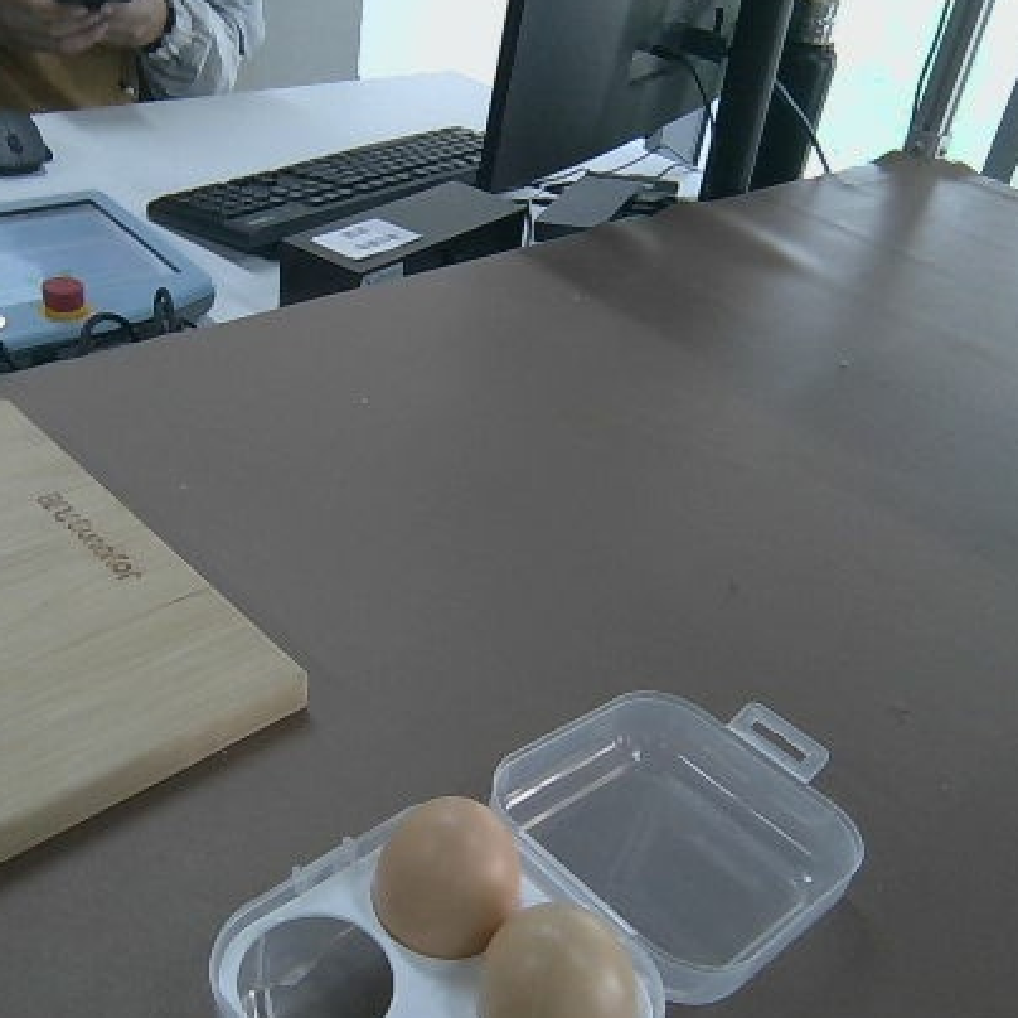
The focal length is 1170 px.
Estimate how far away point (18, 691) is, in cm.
41.1
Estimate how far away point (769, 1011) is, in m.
0.363
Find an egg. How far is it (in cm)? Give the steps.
Pixel: (447, 885)
Opposite edges: (399, 941), (495, 815)
Size in the image = sqrt((495 - 399)^2 + (941 - 815)^2) = 158 px
True size: about 4.4 cm
Depth = focal length * true size / size in the image = 1170 * 4.4 / 158 = 32.6 cm
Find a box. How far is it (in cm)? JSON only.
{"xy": [457, 223], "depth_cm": 98.6}
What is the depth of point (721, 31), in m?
1.049
